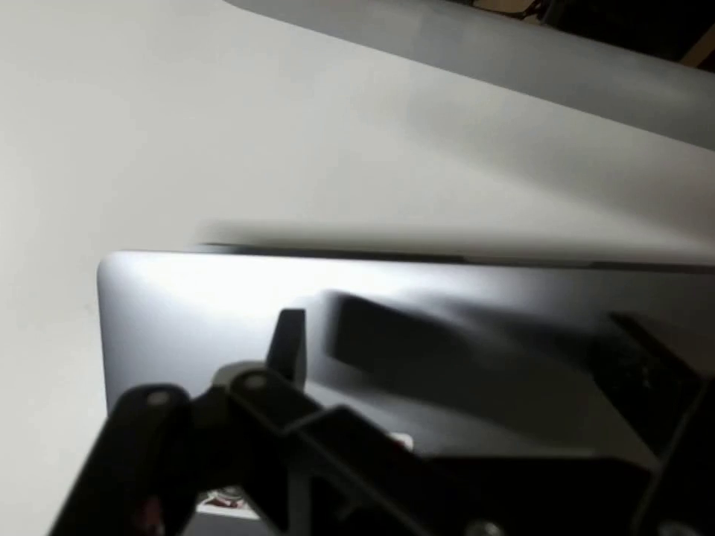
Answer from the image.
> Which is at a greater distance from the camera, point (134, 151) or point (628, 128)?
Point (134, 151) is more distant.
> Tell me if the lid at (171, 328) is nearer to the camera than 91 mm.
No
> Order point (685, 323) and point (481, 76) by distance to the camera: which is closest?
Point (685, 323) is in front.
